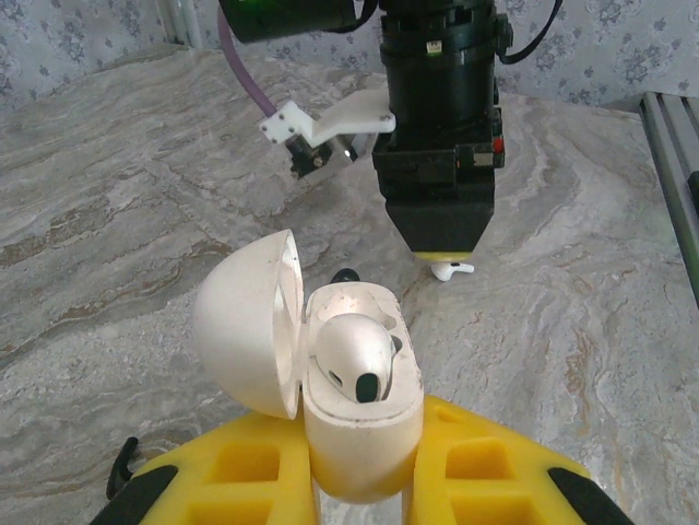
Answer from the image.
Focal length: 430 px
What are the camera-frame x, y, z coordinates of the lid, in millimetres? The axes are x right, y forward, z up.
(-16, 64, -6)
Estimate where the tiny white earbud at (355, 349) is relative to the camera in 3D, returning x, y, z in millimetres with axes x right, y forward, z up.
(0, 66, -13)
